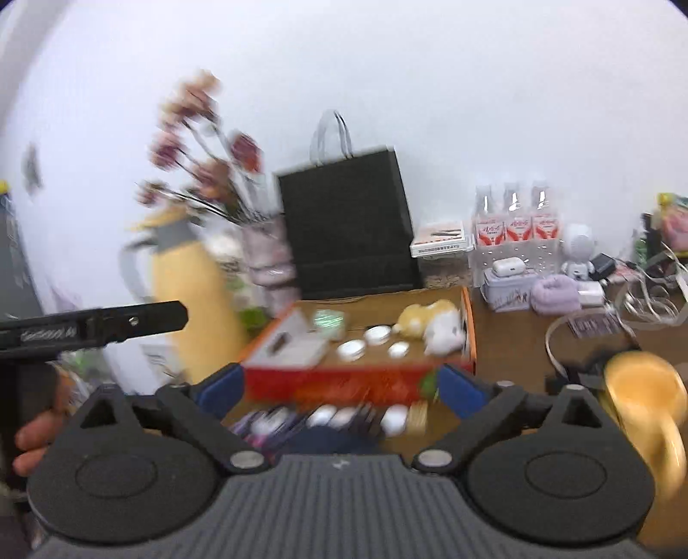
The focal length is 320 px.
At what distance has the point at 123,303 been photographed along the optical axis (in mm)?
1149

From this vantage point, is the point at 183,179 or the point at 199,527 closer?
the point at 199,527

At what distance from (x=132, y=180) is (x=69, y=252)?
30.97 inches

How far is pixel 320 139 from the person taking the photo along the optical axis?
652mm

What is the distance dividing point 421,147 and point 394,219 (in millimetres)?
177

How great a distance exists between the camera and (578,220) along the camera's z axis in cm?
54.1

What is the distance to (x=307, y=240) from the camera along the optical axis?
0.65 m

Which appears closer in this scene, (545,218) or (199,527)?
(199,527)

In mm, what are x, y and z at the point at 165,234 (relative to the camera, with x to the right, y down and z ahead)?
(-288, -87, 456)

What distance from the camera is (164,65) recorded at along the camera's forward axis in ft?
2.21

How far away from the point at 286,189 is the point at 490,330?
1.547 feet

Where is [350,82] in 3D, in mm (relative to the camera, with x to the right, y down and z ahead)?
(14, -438, 582)

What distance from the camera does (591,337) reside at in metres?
0.39

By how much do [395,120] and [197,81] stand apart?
0.39 m

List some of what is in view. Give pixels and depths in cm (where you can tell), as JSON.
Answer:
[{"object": "yellow mug", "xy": [649, 404]}, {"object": "yellow thermos jug", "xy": [194, 297], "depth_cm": 47.3}, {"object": "green crumpled wrapper", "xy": [329, 320], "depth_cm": 57.1}, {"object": "white tissue box", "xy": [288, 351], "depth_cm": 52.5}, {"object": "yellow-and-white plush toy", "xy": [434, 323], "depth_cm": 46.7}, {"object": "black paper bag", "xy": [348, 228], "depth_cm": 61.0}]

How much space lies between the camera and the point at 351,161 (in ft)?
1.83

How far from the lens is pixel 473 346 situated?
0.35 m

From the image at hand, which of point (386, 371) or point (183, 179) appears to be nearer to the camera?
point (386, 371)
